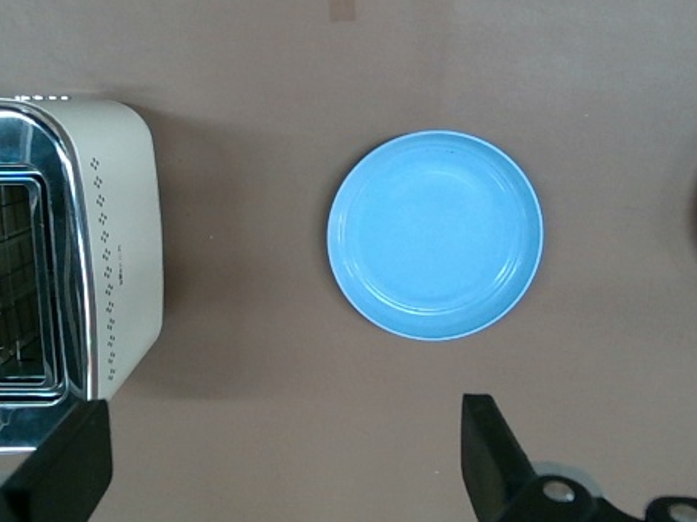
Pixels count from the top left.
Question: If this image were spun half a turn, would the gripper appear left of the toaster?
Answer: Yes

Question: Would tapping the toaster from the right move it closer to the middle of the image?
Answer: No

